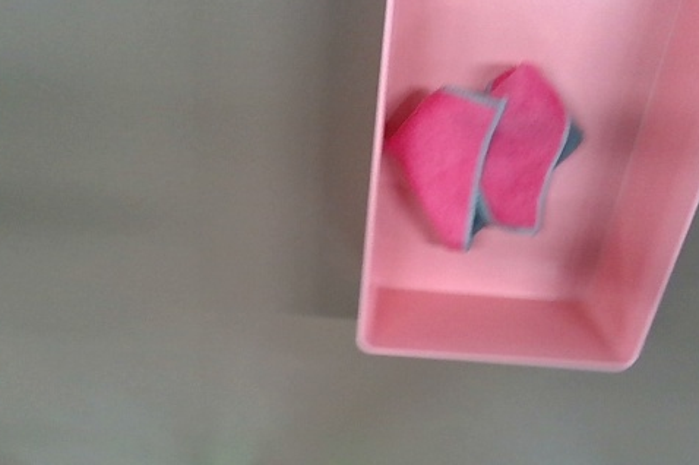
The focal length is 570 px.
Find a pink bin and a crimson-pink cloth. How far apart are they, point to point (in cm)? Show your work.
Pink bin: at (645, 29), depth ≈ 44.7 cm
Crimson-pink cloth: at (440, 144), depth ≈ 46.5 cm
Difference in the image plane ≈ 18.3 cm
Depth difference = 46.5 - 44.7 = 1.8 cm
Straight-line distance = √(difference in the image plane² + depth difference²) = √(18.3² + 1.8²) = 18.4 cm
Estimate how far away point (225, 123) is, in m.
0.501
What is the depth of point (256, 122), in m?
0.499
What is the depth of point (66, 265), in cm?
58.1
